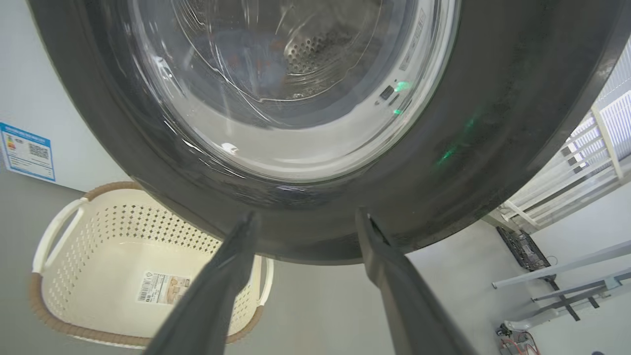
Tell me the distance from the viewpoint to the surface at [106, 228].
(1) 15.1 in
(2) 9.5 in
1
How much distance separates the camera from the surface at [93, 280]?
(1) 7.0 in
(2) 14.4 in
2
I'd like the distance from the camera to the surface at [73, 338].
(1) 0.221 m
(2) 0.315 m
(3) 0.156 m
2
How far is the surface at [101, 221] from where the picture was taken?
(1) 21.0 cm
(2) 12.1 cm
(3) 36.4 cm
3
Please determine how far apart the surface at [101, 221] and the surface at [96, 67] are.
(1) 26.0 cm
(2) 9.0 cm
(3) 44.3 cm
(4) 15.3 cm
1
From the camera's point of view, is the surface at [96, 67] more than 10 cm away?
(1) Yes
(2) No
1
